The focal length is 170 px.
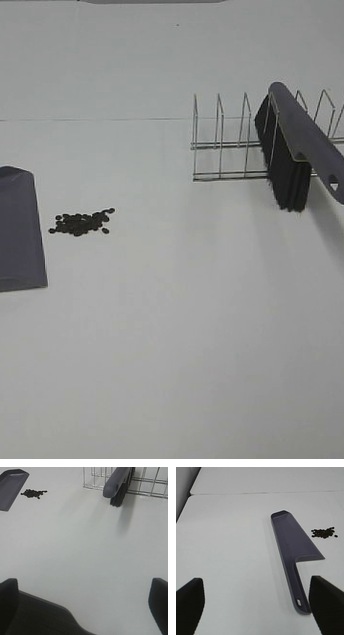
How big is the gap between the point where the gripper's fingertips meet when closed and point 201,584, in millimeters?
37

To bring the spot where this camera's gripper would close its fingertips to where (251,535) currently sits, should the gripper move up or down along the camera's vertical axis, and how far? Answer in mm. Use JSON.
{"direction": "up", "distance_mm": 72}

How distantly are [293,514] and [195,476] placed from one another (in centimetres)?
50.1

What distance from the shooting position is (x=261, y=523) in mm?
536

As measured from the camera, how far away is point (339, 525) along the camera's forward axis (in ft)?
1.73

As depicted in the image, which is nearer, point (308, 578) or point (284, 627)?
point (284, 627)

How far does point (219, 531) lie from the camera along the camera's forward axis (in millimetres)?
513

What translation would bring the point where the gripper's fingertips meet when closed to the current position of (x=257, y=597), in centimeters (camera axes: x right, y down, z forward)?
(-0.3, 7.5, 26.1)

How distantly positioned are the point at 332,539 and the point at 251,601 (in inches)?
11.24

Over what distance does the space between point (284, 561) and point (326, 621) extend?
340 millimetres

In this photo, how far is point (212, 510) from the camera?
57.7 centimetres

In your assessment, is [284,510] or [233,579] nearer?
[233,579]

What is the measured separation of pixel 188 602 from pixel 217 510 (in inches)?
20.58

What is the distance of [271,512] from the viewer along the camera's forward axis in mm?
572

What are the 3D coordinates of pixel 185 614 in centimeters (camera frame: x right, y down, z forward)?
(-3.9, 3.3, 9.3)

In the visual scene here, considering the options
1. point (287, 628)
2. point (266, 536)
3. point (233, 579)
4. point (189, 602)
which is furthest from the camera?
point (266, 536)

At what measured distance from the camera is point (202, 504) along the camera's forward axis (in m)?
0.60

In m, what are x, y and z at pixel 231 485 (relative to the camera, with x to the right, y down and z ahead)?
(-0.114, -0.262, 0.680)

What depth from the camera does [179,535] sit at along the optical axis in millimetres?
503

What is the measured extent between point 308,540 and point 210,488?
16.93 inches

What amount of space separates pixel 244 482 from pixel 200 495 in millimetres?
184

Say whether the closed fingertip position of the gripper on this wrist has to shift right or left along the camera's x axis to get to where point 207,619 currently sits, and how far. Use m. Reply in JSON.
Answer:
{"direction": "left", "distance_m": 0.104}

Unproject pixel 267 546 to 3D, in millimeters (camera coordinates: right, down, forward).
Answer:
(22, -13, 478)

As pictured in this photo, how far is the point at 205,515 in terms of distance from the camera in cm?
56.2

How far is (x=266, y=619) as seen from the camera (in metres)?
0.35

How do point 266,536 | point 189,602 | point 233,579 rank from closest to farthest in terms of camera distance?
point 189,602
point 233,579
point 266,536
